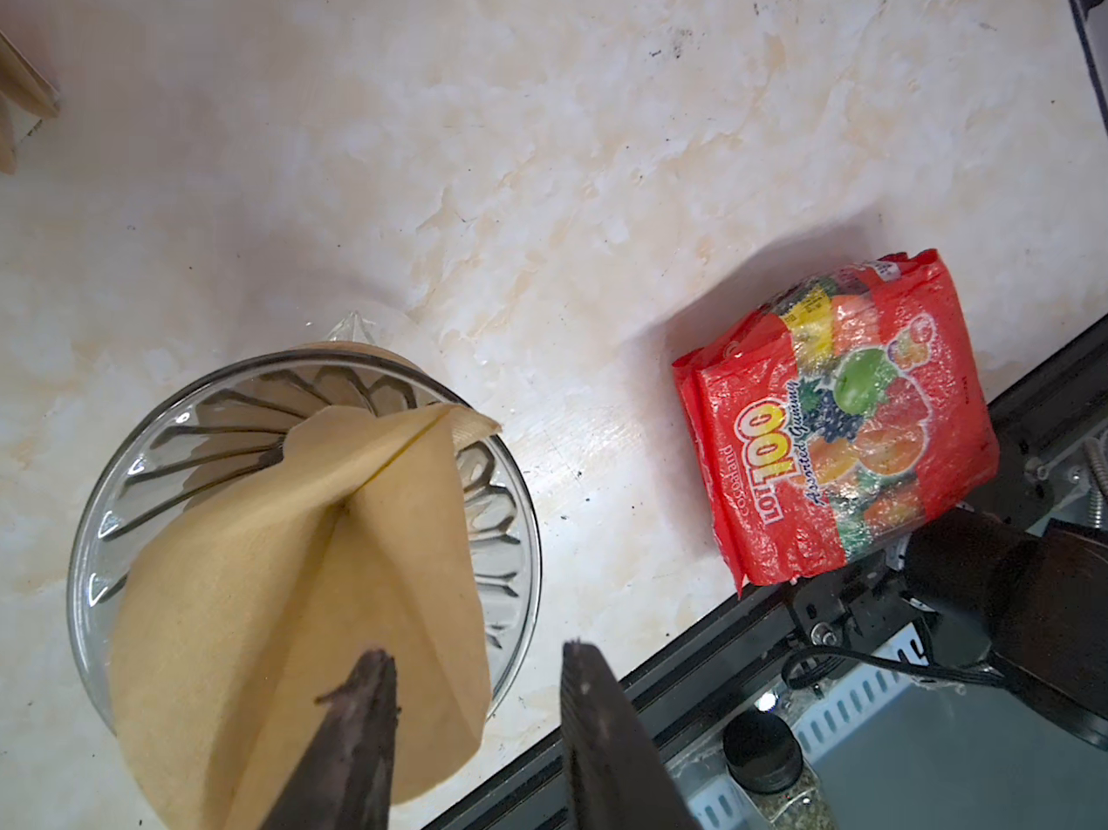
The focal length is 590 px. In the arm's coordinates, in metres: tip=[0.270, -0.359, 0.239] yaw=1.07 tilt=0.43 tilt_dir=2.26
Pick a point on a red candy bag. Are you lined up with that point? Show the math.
Red candy bag: at (842, 429)
Going straight down, the gripper lands at: (395, 424)
Offset right in the image ≈ 0.245 m
Offset up in the image ≈ -0.005 m
Image right, in the arm's axes = (cos(yaw), sin(yaw)) = (cos(1.07), sin(1.07)) = (0.480, 0.877)
Image up, in the arm's axes = (-sin(yaw), cos(yaw)) = (-0.877, 0.480)
Move = offset right * image right + offset up * image up = 0.245 * (0.480, 0.877) + (-0.005) * (-0.877, 0.480) = (0.122, 0.212) m
New position = tip + move = (0.270, -0.359) + (0.122, 0.212) = (0.392, -0.147) m
Distance to move = sqrt(0.122^2 + 0.212^2) = 0.245 m
Lined up (within 0.02 m)? 0.245 >= 0.02, so no
